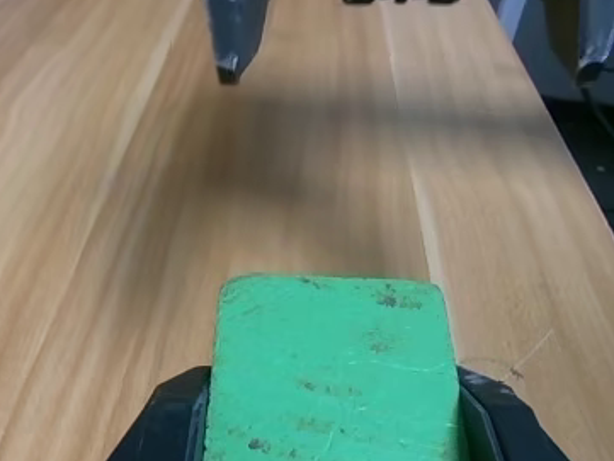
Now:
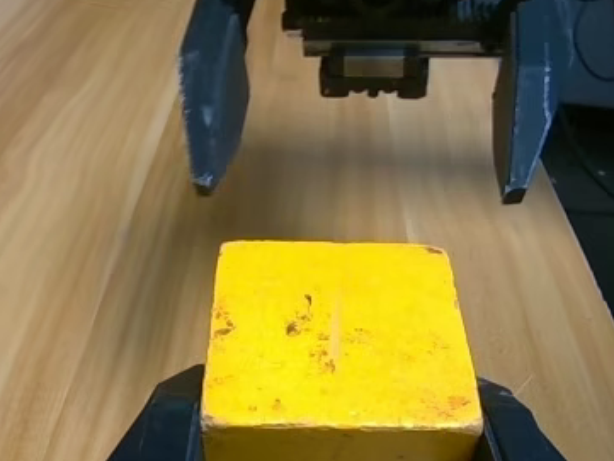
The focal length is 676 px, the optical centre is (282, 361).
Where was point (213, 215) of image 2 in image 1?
[207, 167]
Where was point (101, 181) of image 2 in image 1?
[87, 130]
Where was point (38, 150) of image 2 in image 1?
[20, 99]
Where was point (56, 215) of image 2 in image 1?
[38, 162]
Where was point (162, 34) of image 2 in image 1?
out of view
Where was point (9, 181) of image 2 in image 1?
out of view
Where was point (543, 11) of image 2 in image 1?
out of view
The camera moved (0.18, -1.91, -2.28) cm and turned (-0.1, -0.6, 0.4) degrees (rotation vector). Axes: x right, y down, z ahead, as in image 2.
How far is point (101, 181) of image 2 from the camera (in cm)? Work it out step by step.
In image 1: (87, 130)
Lens distortion: small
With the camera's turn undone = (87, 130) rotated by (0.1, 0.6, -0.4) degrees = (93, 131)
Parallax in y = 131 - 181 = -50 px
Pixels from centre = 131 - 361 = -230 px
Depth = (focal length * move down - pixels from centre * move ahead) / parallax = (676 * (-1.91) - (-230) * (-2.28)) / (-50) = (-1291.16 - 524.4) / (-50) = -1815.56 / (-50) = 36.3 cm
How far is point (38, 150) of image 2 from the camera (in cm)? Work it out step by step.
In image 1: (20, 99)
Lens distortion: small
With the camera's turn undone = (20, 99) rotated by (0.1, 0.6, -0.4) degrees = (26, 100)
Parallax in y = 100 - 150 = -50 px
Pixels from centre = 100 - 361 = -261 px
Depth = (focal length * move down - pixels from centre * move ahead) / parallax = (676 * (-1.91) - (-261) * (-2.28)) / (-50) = (-1291.16 - 595.08) / (-50) = -1886.24 / (-50) = 37.7 cm
